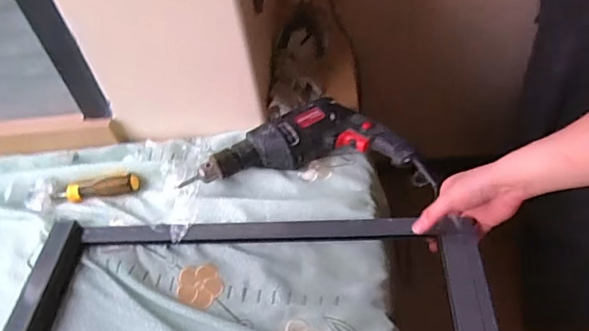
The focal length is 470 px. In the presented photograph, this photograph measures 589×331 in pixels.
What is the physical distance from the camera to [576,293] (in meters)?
1.37

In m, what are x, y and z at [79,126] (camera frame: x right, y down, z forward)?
(-0.344, -0.062, 0.766)

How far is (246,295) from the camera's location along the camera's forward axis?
602 millimetres

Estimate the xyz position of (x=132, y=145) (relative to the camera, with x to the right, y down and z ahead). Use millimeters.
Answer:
(-263, -34, 778)

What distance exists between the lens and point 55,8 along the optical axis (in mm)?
625

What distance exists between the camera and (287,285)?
0.60 m

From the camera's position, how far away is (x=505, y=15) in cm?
149.5

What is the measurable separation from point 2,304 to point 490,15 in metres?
1.49

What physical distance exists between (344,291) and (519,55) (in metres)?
1.36

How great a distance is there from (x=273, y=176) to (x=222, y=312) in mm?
212

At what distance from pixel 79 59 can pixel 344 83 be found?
0.45m

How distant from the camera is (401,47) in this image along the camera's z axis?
161.2 centimetres

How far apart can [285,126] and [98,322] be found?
35.2 centimetres

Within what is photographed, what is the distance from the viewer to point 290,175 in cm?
71.5

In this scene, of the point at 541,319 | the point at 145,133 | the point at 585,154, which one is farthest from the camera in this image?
the point at 541,319

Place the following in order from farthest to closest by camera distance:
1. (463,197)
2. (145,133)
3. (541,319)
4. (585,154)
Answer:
(541,319), (145,133), (463,197), (585,154)

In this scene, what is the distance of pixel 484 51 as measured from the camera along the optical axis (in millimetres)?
1610

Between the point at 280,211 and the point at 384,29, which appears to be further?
the point at 384,29

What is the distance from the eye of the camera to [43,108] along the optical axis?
5.451 feet

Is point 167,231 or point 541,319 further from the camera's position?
point 541,319

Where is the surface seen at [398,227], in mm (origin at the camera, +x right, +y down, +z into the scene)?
(138, 82, 626)

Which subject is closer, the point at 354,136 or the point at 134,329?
the point at 134,329

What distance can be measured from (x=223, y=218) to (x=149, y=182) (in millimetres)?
142
